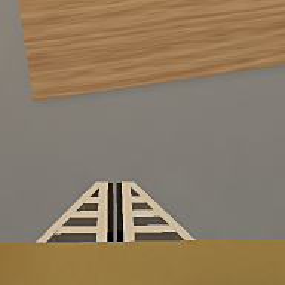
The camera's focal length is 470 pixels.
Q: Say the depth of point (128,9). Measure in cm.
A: 36.1 centimetres
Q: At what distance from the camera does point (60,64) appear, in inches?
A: 14.2 inches
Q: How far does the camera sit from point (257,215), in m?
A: 0.386 metres
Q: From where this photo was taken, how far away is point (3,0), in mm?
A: 355 millimetres
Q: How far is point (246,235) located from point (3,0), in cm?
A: 27.0 centimetres
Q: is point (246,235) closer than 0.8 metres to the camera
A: yes
